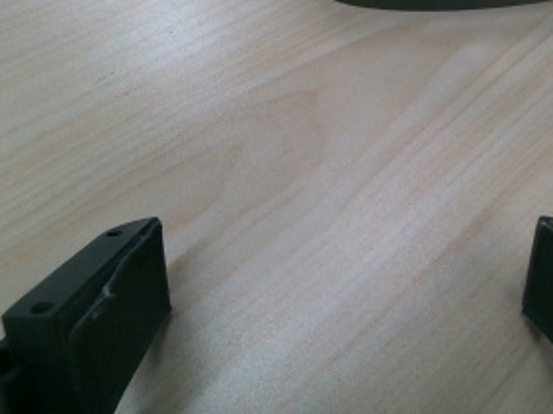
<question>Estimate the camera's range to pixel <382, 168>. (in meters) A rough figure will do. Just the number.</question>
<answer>0.13</answer>
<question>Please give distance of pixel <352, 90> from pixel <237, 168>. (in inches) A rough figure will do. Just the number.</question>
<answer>2</answer>
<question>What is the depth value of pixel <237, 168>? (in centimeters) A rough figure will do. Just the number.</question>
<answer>14</answer>
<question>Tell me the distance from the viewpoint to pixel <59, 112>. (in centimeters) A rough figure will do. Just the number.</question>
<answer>15</answer>
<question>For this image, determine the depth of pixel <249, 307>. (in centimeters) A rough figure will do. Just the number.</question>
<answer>11</answer>
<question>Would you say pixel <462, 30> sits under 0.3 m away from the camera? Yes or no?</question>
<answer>Yes</answer>
